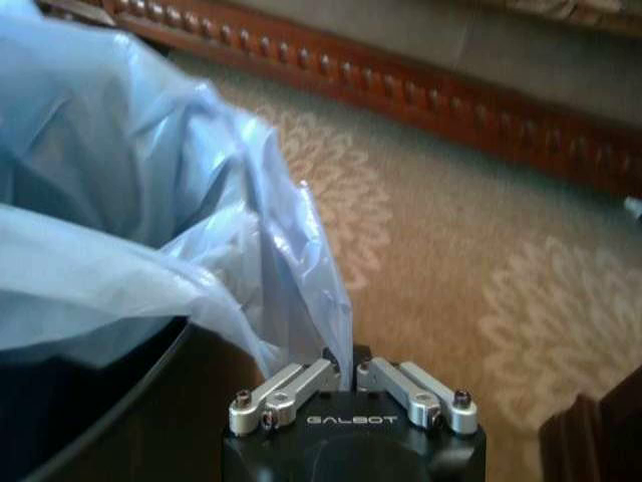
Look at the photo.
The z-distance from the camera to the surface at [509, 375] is 43.2 cm.
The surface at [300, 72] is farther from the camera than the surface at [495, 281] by 8.0 cm.
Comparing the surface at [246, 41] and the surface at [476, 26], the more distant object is the surface at [246, 41].
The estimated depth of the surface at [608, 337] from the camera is 48.3 cm.
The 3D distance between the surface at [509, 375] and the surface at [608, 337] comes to 18.7 cm.
